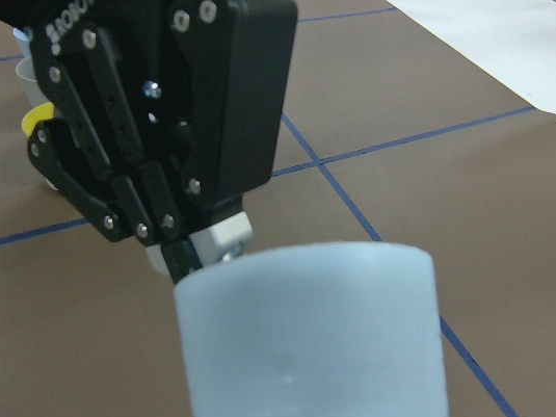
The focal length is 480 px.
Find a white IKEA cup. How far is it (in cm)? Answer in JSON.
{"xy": [312, 345], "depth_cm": 11.3}
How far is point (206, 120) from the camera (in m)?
0.142
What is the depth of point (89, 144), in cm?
17.2
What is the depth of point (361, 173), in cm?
62.7
